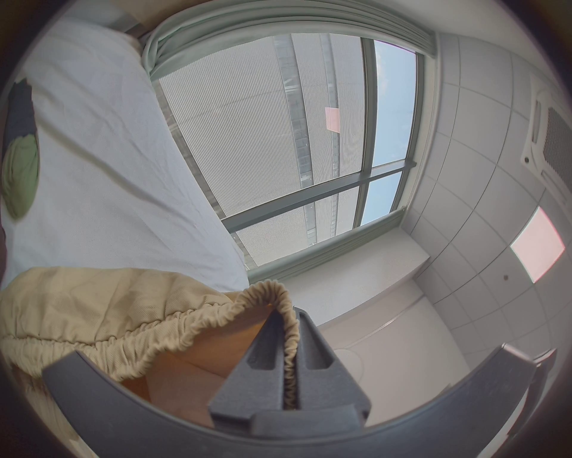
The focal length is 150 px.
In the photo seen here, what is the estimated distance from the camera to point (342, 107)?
3.466 ft

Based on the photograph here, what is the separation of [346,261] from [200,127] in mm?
2333

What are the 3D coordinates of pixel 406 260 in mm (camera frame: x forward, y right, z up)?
(2040, 1920, -501)

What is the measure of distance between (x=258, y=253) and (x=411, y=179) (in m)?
2.475

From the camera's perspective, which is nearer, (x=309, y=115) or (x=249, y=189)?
(x=309, y=115)

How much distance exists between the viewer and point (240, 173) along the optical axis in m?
1.200

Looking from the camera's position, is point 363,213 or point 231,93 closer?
point 231,93

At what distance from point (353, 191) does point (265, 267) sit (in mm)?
1398

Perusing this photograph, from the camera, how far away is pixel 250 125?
3.168 feet

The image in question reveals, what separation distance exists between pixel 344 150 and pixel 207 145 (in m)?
1.233

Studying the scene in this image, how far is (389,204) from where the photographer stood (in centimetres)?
229.1

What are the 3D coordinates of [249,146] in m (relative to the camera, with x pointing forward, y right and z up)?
(1.071, -0.275, 0.629)

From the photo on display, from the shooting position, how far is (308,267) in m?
2.134

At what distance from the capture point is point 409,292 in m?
2.244

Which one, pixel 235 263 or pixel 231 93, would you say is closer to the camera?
pixel 231 93

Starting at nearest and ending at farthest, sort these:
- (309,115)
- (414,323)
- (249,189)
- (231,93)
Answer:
(231,93) < (309,115) < (249,189) < (414,323)

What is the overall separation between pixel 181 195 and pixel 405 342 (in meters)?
3.394

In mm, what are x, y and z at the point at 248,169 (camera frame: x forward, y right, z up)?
(1199, -302, 488)

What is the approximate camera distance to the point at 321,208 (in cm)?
166.7

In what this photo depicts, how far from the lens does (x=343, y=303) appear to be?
1.834 metres

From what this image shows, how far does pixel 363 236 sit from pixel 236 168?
196.6 cm

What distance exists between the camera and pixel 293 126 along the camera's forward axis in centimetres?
107.3

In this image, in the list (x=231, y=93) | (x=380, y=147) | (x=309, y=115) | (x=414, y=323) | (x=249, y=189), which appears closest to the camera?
(x=231, y=93)
